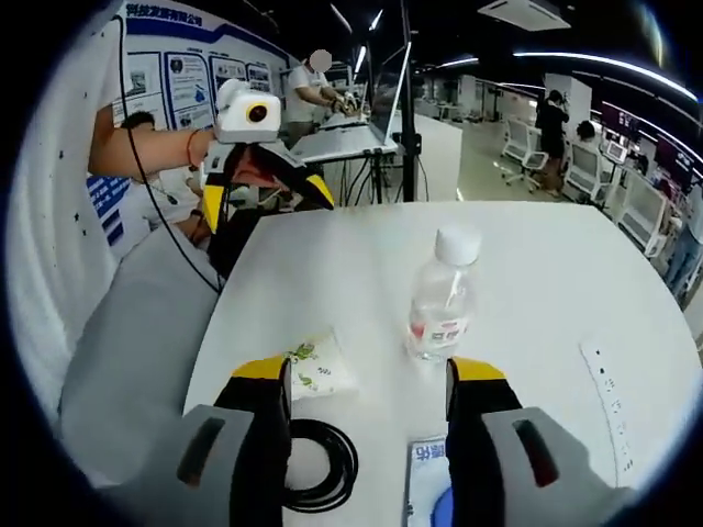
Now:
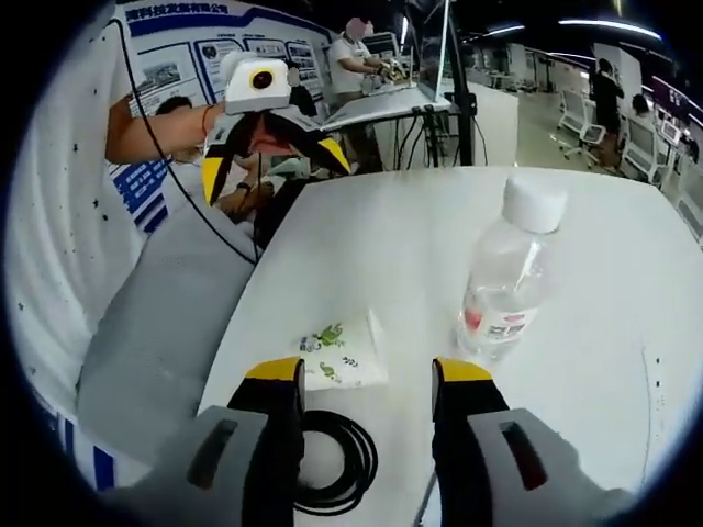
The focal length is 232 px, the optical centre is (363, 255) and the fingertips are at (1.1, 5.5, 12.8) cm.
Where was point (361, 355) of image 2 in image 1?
[333, 365]
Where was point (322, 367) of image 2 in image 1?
[300, 377]
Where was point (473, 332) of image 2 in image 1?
[420, 339]
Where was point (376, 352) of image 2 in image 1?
[345, 362]
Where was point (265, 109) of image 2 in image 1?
[255, 141]
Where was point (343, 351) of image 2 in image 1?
[317, 363]
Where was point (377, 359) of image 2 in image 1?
[347, 368]
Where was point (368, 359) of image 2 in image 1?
[339, 368]
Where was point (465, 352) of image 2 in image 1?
[415, 359]
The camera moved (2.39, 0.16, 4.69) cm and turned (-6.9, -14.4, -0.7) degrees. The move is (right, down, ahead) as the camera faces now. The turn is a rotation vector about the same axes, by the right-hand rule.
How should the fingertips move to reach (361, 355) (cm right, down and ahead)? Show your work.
Match in image 1: (333, 365)
Lens distortion: too large to triangulate
Estimated depth: about 16.6 cm
Right of the camera: about -0.2 cm
Down from the camera: about 7.6 cm
Offset = (right, down, depth) - fingertips = (-0.2, 7.6, 16.6) - (1.1, 5.5, 12.8) = (-1.3, 2.1, 3.8) cm
Between the fingers? no
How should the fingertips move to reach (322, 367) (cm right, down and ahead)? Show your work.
Match in image 1: (300, 377)
Lens distortion: too large to triangulate
Estimated depth: about 17.1 cm
Right of the camera: about -3.4 cm
Down from the camera: about 9.1 cm
Offset = (right, down, depth) - fingertips = (-3.4, 9.1, 17.1) - (1.1, 5.5, 12.8) = (-4.5, 3.6, 4.3) cm
Between the fingers? no
